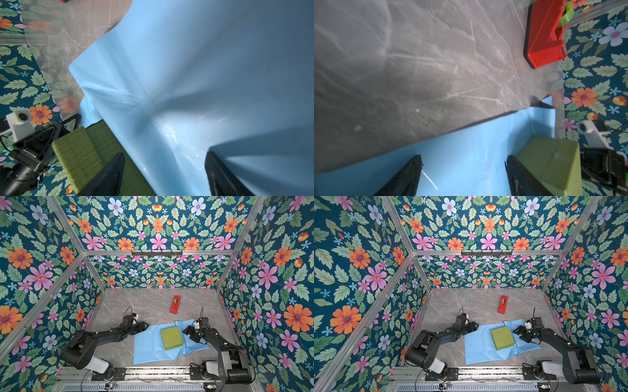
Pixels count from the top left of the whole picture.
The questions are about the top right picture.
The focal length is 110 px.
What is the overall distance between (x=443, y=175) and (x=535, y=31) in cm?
31.1

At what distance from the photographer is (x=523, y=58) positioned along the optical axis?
8.97 inches

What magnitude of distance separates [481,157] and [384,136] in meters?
0.110

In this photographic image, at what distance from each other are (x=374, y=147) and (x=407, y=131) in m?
0.022

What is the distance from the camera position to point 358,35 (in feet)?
0.239

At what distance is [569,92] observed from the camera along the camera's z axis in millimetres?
578

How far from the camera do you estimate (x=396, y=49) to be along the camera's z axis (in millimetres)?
86

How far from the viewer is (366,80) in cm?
7.5

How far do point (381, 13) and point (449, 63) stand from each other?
0.062 meters

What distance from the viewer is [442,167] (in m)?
0.106

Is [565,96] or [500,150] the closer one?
[500,150]

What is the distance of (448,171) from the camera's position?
0.361ft

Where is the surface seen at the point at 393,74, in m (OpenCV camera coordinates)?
(-0.056, -0.017, 0.085)

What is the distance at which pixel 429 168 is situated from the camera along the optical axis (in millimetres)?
98

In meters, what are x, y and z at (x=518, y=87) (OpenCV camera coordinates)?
(0.100, -0.021, 0.209)

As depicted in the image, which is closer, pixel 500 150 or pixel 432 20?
pixel 432 20

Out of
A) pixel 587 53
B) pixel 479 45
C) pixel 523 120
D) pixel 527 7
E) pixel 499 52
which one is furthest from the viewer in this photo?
pixel 587 53
